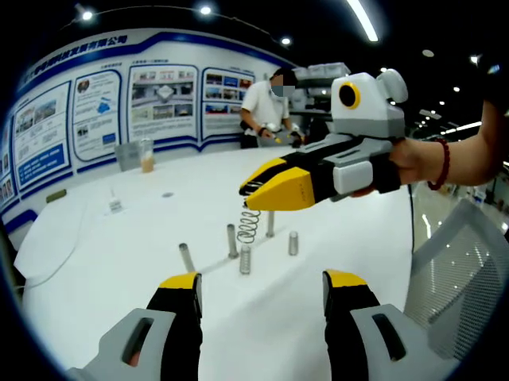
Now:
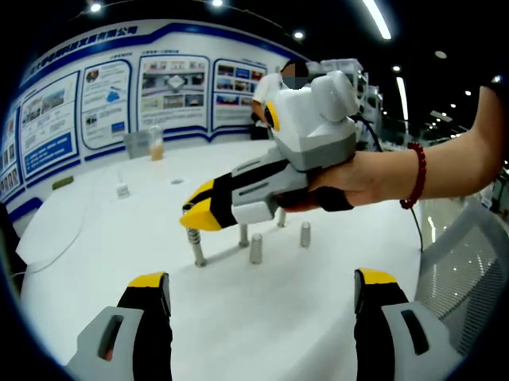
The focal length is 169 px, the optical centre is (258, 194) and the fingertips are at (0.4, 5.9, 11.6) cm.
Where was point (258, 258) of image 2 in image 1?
[247, 268]
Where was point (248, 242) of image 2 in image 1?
[238, 253]
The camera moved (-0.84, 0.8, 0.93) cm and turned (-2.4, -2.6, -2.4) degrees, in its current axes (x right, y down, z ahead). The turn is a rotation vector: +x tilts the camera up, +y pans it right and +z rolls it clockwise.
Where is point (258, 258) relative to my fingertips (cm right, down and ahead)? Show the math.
Same point in image 1: (247, 268)
Lens distortion: small
With the camera's turn undone = (247, 268) rotated by (2.4, 2.6, 2.4) degrees = (252, 259)
Disparity in x = 252 - 258 = -6 px, too small to triangulate
Depth by eye ≈ 22.0 cm
Right of the camera ≈ 0.0 cm
Down from the camera ≈ 8.8 cm
Offset = (right, down, depth) - fingertips = (0.0, 8.8, 22.0) - (0.4, 5.9, 11.6) = (-0.4, 2.9, 10.4) cm
Is that point where the fingertips would close? no
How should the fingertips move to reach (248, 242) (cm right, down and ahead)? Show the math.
Same point in image 1: (238, 253)
Lens distortion: small
With the camera's turn undone = (238, 253) rotated by (2.4, 2.6, 2.4) degrees = (244, 244)
Disparity in x = 244 - 248 = -4 px, too small to triangulate
Depth by eye ≈ 25.3 cm
Right of the camera ≈ -1.6 cm
Down from the camera ≈ 7.4 cm
Offset = (right, down, depth) - fingertips = (-1.6, 7.4, 25.3) - (0.4, 5.9, 11.6) = (-2.0, 1.5, 13.7) cm
Is that point where the fingertips would close? no
